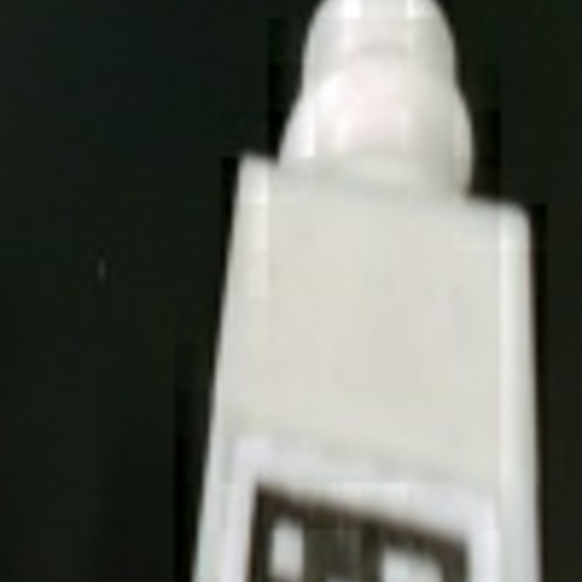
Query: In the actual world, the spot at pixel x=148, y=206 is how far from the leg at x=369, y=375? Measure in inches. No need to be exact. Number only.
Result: 2
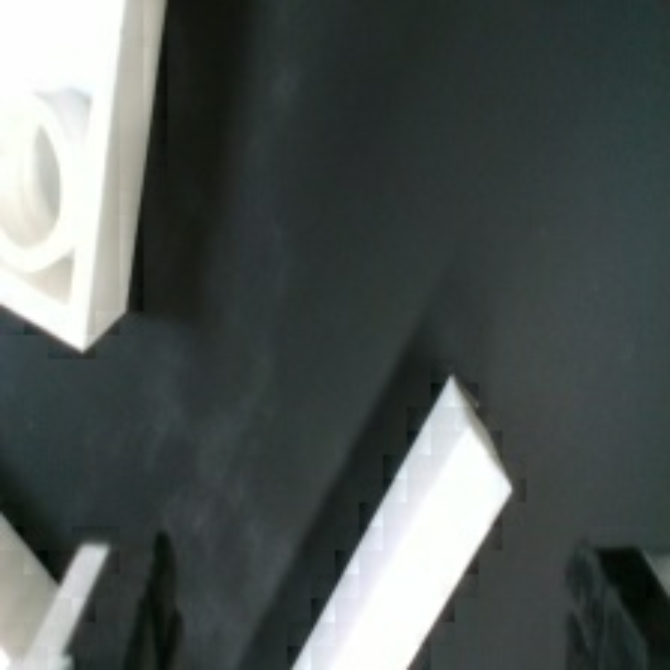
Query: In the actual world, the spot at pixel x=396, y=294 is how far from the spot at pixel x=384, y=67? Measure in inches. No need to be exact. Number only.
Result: 2
